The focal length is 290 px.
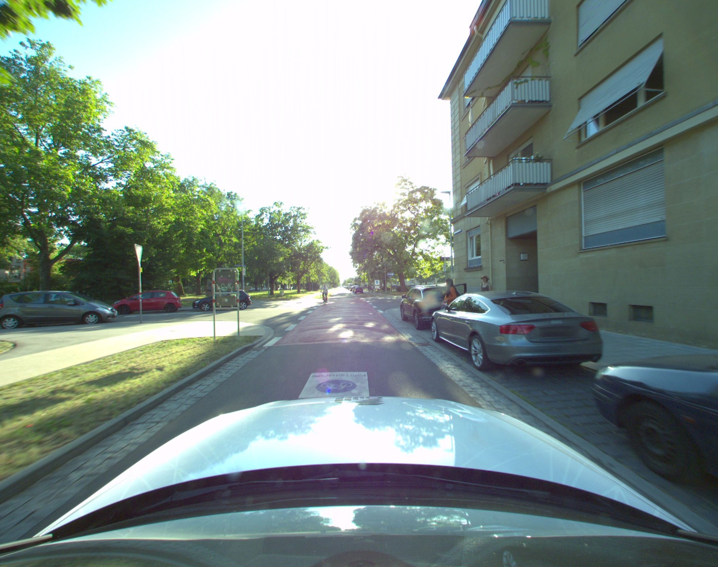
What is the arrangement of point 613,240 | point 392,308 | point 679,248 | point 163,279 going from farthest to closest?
point 163,279
point 392,308
point 613,240
point 679,248

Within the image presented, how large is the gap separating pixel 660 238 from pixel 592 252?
1.92 meters

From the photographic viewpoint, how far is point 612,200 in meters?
8.29

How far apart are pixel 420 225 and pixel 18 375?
3710cm

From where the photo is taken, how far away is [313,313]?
55.1ft

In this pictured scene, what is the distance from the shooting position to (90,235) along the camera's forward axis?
21.9m

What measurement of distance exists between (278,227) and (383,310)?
1062 inches

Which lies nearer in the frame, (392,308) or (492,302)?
(492,302)

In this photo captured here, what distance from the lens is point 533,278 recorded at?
1343cm

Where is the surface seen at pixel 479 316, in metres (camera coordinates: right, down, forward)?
(2.13, 0.57, 5.23)

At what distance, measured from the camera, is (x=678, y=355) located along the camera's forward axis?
8.63 feet

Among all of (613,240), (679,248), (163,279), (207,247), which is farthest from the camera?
(207,247)

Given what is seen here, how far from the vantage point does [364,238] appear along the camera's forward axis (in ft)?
130

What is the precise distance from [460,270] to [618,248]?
1047 cm

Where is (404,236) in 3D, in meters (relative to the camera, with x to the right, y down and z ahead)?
(6.84, -6.95, 44.25)

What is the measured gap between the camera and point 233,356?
6.75 meters

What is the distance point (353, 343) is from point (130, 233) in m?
24.2

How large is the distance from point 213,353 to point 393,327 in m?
6.39

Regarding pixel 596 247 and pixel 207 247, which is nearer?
pixel 596 247

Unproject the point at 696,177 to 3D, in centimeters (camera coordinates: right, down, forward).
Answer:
(699, -217, 622)

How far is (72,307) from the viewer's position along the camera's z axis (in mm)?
12931

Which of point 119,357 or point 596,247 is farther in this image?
point 596,247

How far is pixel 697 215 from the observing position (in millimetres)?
6206
